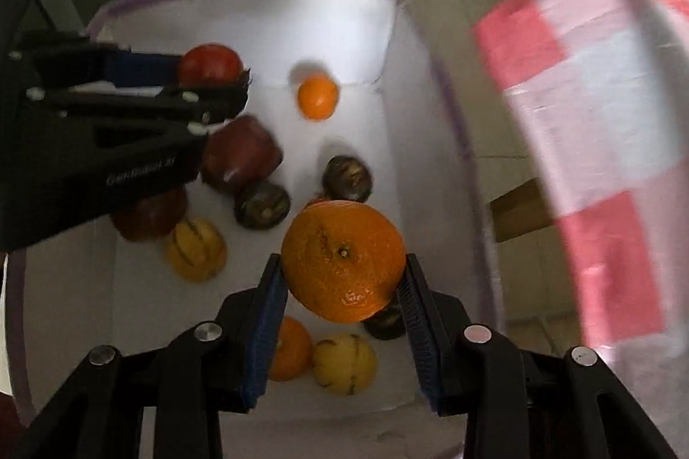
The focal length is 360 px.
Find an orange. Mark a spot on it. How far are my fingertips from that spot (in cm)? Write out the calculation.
Where the fingertips would meet: at (345, 275), depth ≈ 12.9 cm
Orange: at (341, 251), depth ≈ 10.6 cm
Ahead = object depth - fingertip depth = 10.6 - 12.9 = -2.3 cm
Right of the fingertips ≈ -0.1 cm
Down from the fingertips ≈ -1.4 cm
Straight-line distance = √(ahead² + right² + down²) = √((-2.3)² + (-0.1)² + (-1.4)²) = 2.7 cm
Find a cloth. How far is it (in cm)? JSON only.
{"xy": [628, 140], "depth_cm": 10.5}
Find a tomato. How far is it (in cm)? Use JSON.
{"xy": [208, 63], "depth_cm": 16.6}
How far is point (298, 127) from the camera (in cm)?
31.9
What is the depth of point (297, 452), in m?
0.167
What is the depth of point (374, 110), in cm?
33.4
